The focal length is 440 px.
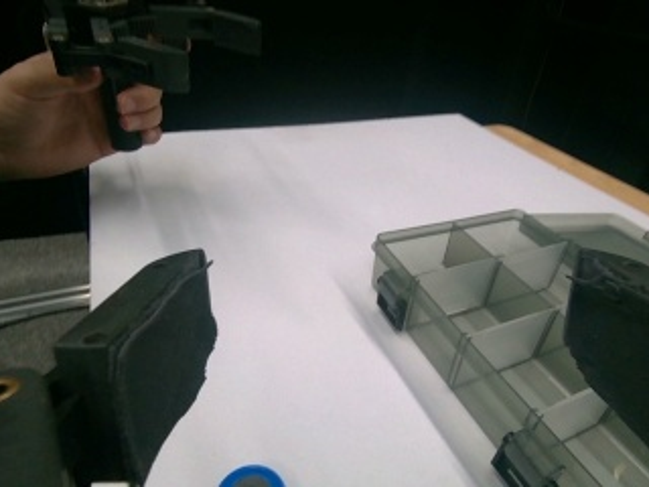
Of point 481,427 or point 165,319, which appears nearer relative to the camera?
point 165,319

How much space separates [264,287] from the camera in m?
0.30

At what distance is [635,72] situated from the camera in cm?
128.1

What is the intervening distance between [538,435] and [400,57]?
1244mm

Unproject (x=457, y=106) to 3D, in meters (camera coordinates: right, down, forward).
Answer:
(0.440, -0.452, 1.432)

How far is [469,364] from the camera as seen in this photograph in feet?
0.71

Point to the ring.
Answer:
(252, 477)

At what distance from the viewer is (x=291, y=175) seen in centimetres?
44.9

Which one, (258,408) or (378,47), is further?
(378,47)

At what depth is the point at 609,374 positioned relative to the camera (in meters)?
0.08

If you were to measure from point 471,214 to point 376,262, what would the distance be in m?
0.16

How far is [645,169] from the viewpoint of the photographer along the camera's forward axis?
138.3 cm

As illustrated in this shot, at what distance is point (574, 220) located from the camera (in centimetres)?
38.0

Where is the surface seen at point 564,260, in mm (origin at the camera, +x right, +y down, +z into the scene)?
(173, 12, 307)

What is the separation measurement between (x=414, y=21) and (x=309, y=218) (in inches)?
41.23

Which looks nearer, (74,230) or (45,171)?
(45,171)

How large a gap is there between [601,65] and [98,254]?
60.80 inches

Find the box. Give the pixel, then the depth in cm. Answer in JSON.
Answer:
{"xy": [487, 303], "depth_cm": 29.4}

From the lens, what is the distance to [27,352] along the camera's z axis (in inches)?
41.88
